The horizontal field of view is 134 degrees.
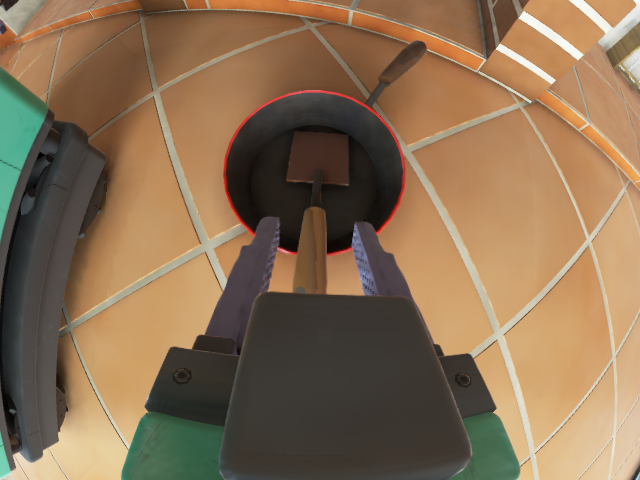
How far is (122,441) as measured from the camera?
22.7 cm

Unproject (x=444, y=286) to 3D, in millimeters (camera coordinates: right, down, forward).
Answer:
(134, 50, 272)

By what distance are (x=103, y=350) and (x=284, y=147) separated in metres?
0.33

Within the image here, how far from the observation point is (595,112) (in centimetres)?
29.4

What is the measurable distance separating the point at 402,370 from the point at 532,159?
422 mm

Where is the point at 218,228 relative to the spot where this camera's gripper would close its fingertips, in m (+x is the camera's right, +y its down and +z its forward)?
(-0.104, -0.007, 0.105)

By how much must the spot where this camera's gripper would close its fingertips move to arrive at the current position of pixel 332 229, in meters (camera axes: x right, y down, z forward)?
(0.015, -0.005, 0.105)

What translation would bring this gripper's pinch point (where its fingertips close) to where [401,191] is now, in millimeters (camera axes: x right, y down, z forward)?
(76, -39, 69)

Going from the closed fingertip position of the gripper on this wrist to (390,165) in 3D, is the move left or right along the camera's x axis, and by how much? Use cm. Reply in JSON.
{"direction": "right", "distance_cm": 7.2}

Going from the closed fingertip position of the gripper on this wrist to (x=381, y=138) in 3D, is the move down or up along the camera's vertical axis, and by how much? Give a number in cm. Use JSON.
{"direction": "up", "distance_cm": 9.8}

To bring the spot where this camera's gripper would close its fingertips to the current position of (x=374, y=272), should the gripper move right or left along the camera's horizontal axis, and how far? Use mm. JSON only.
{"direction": "right", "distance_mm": 26}

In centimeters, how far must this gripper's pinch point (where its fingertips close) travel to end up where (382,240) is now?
12.7

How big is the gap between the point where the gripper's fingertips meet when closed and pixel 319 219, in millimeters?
50

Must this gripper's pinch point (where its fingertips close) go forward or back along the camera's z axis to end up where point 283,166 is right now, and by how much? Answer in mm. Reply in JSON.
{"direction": "forward", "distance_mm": 114}

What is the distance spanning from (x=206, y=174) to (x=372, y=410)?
0.30m

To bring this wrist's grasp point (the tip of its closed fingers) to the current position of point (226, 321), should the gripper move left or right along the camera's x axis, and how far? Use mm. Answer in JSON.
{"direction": "left", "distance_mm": 28}

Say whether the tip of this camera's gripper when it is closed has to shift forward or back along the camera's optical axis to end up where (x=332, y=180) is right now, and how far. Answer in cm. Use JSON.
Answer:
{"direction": "forward", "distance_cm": 8.9}

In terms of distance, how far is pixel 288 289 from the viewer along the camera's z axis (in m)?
0.27

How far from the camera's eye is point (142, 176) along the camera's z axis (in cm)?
28.0

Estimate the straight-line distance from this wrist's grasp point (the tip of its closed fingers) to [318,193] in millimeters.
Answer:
79
